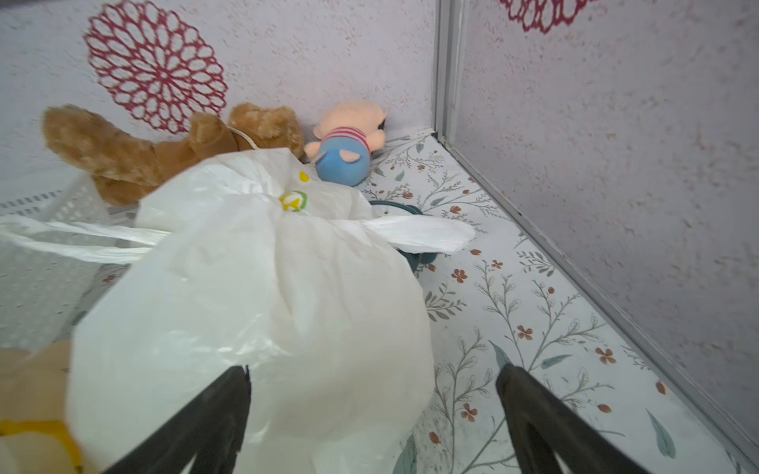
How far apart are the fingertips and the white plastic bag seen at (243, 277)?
I'd put it at 8.2 cm.
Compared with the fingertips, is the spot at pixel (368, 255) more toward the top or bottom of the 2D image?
The spot at pixel (368, 255) is closer to the top edge than the fingertips.
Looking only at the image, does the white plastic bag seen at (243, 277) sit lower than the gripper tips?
No.
